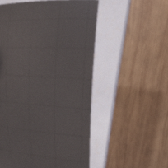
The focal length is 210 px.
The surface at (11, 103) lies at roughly 23.4 cm from the camera.
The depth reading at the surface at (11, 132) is 23.8 cm.
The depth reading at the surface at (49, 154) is 23.0 cm.
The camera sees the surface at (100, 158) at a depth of 21.8 cm.
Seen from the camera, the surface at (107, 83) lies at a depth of 20.8 cm.
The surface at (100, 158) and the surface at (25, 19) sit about 17.2 cm from each other.
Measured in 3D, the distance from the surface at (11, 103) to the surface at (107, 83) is 11.1 cm.
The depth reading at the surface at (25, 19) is 22.0 cm.
